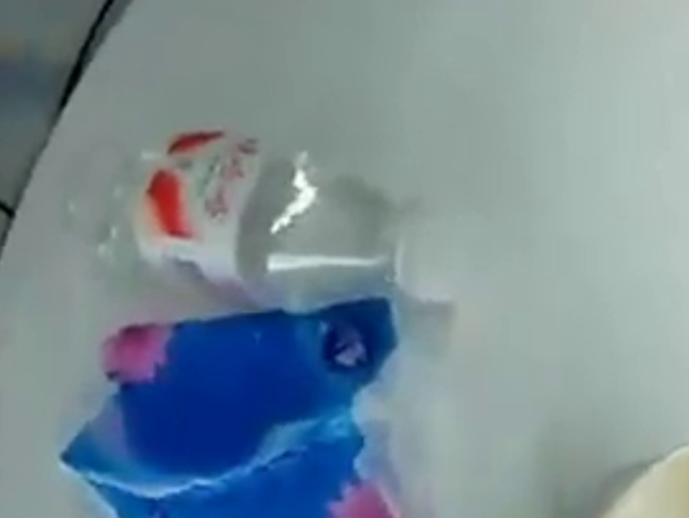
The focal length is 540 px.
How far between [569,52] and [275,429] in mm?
207

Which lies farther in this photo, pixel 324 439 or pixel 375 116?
pixel 375 116

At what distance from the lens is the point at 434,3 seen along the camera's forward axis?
0.267 metres

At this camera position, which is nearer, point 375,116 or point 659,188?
point 659,188

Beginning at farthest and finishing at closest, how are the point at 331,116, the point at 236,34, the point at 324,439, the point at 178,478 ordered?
1. the point at 236,34
2. the point at 331,116
3. the point at 178,478
4. the point at 324,439

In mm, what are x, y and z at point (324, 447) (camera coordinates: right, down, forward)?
(-8, 53, 152)

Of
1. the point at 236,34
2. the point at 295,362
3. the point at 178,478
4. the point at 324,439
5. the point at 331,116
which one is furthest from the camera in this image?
the point at 236,34

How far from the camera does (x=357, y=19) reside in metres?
0.276

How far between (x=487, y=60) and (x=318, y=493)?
0.651 feet

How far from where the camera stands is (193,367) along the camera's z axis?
203mm

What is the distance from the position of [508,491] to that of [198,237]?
0.131 m

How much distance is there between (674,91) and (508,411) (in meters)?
0.164

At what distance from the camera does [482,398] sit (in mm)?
177

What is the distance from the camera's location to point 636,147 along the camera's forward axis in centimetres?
19.9

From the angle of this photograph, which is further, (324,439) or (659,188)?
(659,188)

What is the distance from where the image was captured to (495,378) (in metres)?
0.179

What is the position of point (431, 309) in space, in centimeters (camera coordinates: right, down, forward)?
(3.2, 1.8, 19.5)

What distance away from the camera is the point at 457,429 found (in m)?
0.175

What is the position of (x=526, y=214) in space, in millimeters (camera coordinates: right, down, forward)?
(69, -18, 200)

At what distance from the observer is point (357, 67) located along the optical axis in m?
0.259

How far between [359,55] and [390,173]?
0.077m

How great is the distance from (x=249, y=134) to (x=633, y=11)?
0.203 m

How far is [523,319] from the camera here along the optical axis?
0.604ft
